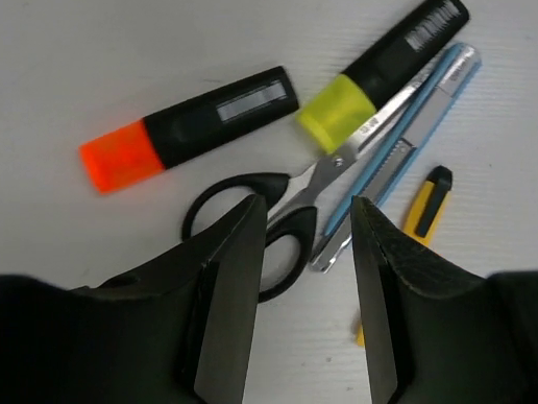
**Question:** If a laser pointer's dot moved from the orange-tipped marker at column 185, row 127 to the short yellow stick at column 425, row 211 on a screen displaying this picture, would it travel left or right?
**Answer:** Right.

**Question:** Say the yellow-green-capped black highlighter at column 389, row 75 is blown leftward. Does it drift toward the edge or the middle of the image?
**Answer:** The middle.

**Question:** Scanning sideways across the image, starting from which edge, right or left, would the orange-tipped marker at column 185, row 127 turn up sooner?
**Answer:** Left.

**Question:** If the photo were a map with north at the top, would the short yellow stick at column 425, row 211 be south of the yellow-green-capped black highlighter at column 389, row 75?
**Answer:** Yes.

